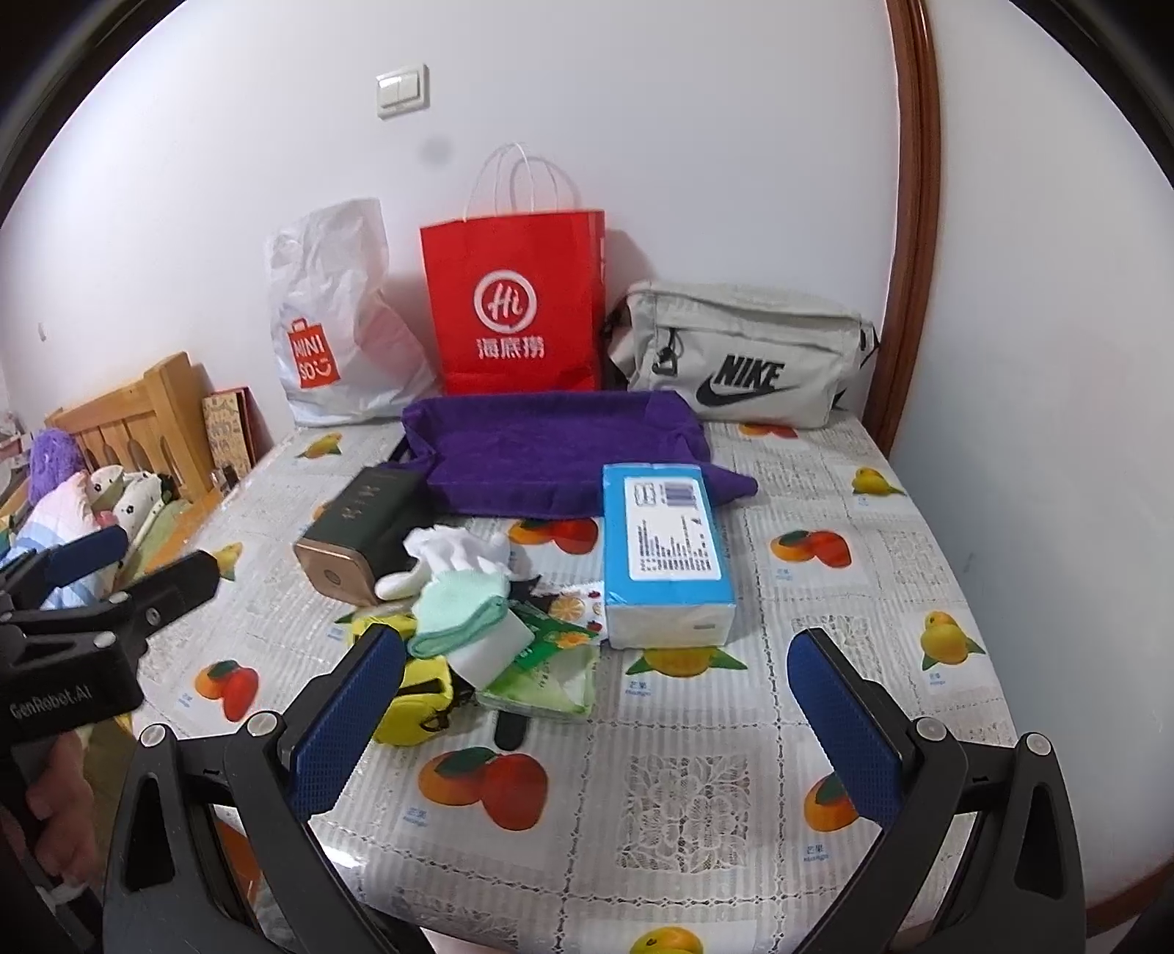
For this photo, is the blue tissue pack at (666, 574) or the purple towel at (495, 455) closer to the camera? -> The blue tissue pack
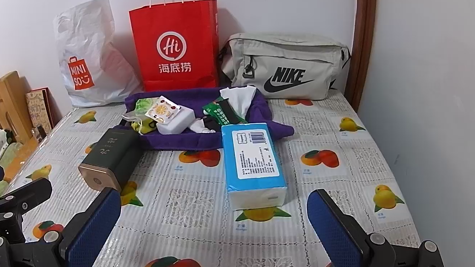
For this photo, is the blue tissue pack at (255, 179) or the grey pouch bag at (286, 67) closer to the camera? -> The blue tissue pack
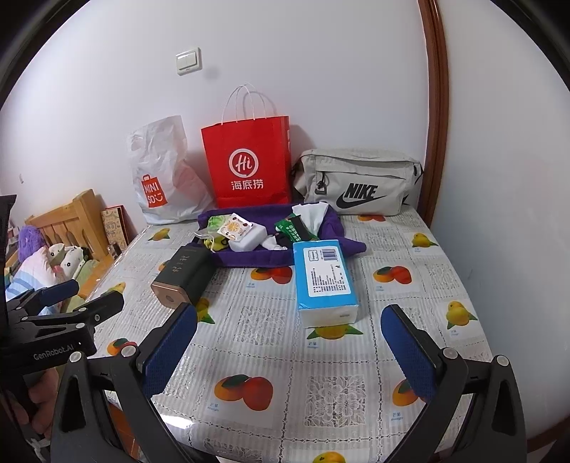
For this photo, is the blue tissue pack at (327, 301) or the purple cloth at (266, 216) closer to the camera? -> The blue tissue pack
